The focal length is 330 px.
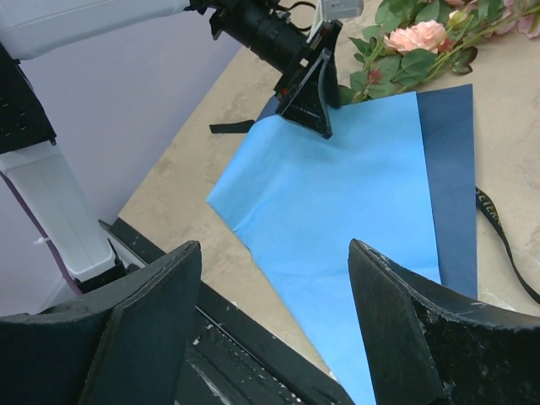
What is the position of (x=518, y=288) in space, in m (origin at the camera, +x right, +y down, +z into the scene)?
(0.257, 0.086, 0.349)

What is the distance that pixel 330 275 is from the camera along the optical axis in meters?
0.45

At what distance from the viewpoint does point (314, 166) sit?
0.53 m

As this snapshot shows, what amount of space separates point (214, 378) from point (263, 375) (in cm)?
7.5

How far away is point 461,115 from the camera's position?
47.2 cm

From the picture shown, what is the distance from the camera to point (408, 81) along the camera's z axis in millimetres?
499

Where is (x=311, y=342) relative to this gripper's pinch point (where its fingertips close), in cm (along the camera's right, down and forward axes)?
(4.6, 15.5, 27.3)

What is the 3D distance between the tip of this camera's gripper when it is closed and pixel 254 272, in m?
0.37

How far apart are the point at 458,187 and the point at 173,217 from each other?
499mm

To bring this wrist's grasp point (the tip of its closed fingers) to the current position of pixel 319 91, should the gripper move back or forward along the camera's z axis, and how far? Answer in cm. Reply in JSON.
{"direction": "forward", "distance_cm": 26.4}

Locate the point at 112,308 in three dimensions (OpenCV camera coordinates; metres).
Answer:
(-0.037, 0.022, 0.073)

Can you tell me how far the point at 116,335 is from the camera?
0.234 ft

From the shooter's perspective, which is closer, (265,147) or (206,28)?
(265,147)

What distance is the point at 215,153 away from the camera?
689 millimetres

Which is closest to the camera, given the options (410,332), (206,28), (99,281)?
(410,332)

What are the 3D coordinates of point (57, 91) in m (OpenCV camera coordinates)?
(-0.409, -0.217, 0.612)

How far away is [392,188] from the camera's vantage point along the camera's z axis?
0.47m

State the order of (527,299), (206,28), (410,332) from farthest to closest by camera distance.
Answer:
(206,28)
(527,299)
(410,332)

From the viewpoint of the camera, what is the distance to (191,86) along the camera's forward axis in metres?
0.80

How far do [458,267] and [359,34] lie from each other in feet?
1.65

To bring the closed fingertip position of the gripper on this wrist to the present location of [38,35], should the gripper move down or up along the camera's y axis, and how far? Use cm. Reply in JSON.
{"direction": "up", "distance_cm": 17.2}

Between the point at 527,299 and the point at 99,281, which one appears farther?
the point at 99,281

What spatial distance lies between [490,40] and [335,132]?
280 millimetres

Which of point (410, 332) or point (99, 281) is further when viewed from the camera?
point (99, 281)

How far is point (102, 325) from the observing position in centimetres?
6.6

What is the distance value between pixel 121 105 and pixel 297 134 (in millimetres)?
411

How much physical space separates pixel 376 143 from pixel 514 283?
0.25 metres
